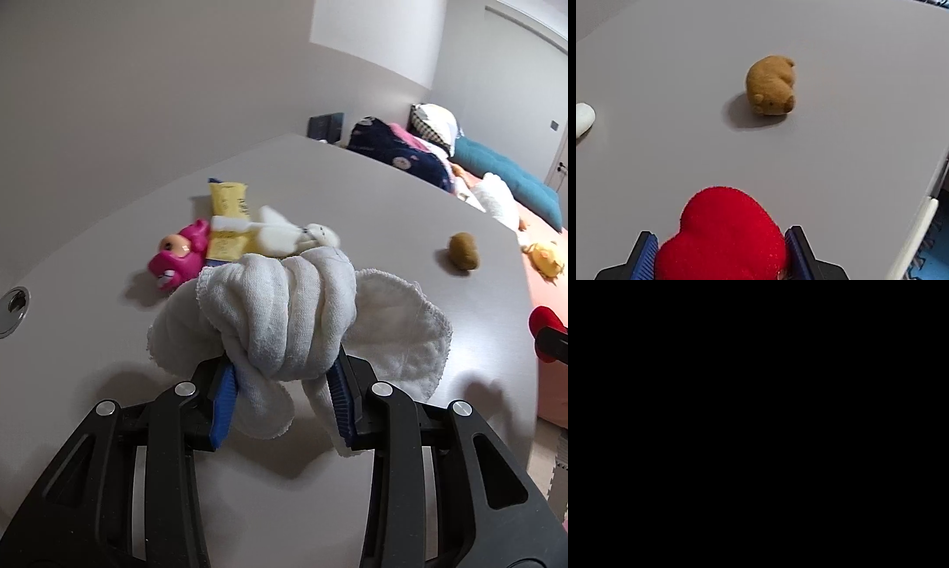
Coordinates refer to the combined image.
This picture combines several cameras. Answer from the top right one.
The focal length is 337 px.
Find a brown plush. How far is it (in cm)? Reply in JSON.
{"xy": [771, 87], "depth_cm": 22.6}
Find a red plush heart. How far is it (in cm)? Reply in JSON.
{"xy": [721, 255], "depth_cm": 10.6}
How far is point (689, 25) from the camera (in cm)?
38.4
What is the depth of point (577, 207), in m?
0.23
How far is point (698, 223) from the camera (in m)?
0.12
